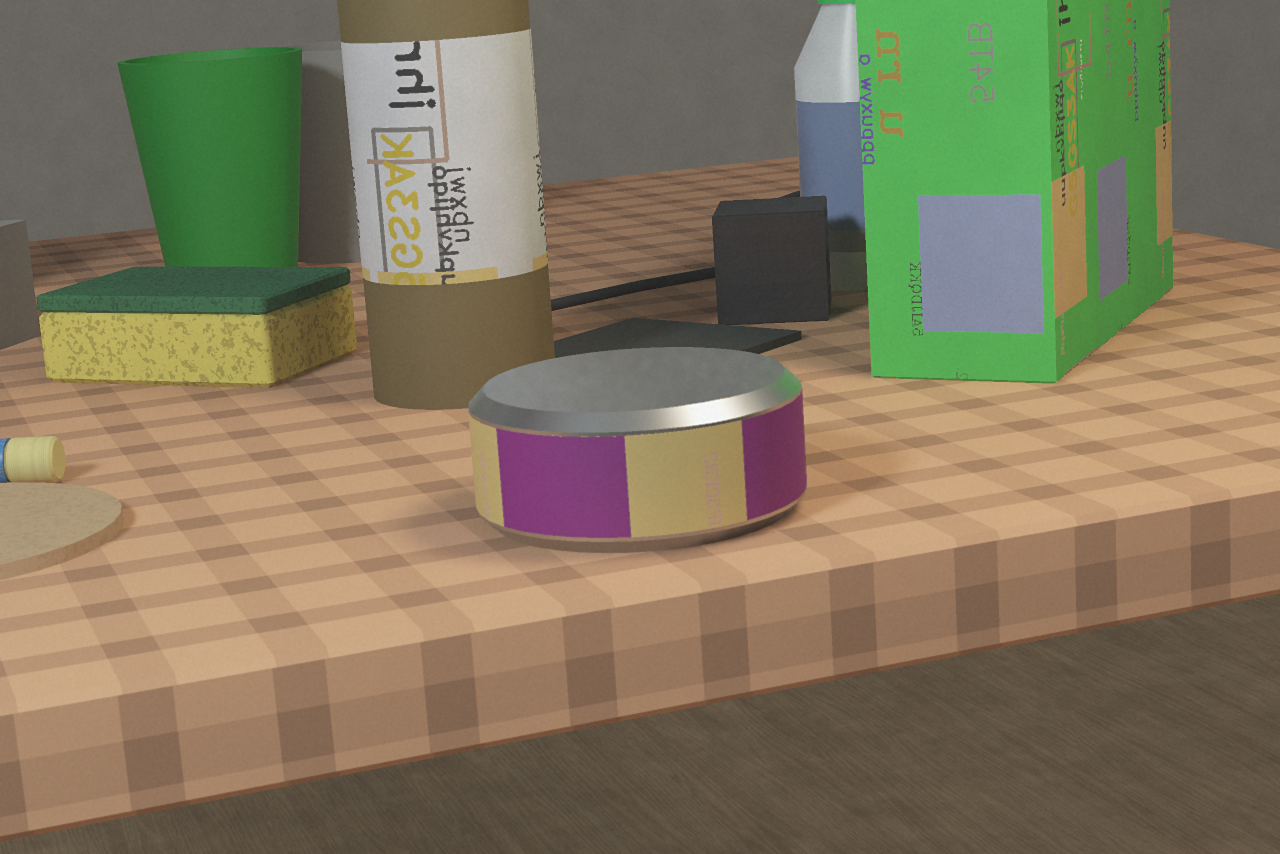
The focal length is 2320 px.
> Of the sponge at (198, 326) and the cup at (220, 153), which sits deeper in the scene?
The cup.
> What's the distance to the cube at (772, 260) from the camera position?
Approximately 83.1 centimetres.
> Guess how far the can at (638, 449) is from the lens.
Approximately 54.9 centimetres.
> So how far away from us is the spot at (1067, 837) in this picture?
Approximately 217.5 centimetres.
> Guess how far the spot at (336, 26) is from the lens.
Approximately 422.0 centimetres.
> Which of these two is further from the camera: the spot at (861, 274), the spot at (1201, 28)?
The spot at (1201, 28).
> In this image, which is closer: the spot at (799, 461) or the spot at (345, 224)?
The spot at (799, 461).
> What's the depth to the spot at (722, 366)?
Approximately 59.5 centimetres.
